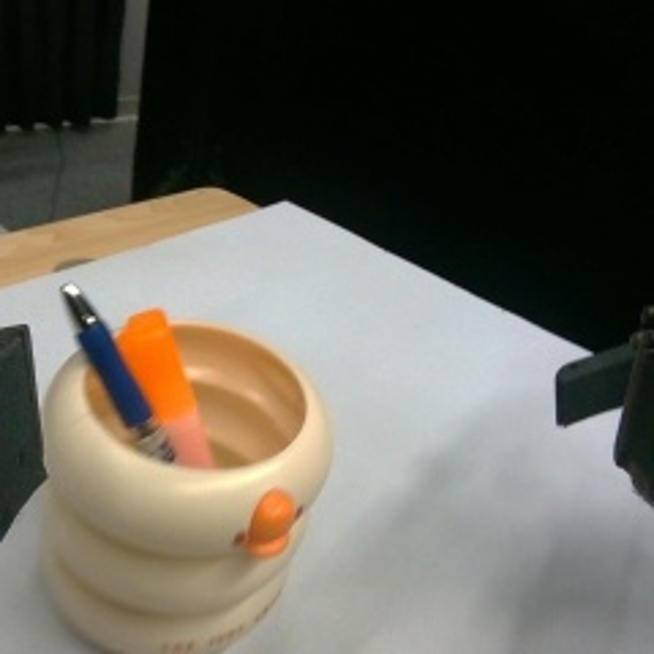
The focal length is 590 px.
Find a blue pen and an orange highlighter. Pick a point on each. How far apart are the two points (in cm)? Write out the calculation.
Blue pen: pixel (94, 336), depth ≈ 19.6 cm
Orange highlighter: pixel (145, 341), depth ≈ 20.8 cm
Gap across the image ≈ 1.5 cm
Depth gap = 20.8 − 19.6 = 1.2 cm
Distance = √(gap across the image² + depth gap²) = √(1.5² + 1.2²) = 1.9 cm
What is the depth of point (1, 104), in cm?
216.0
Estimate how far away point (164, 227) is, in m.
0.568
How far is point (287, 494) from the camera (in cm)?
18.4
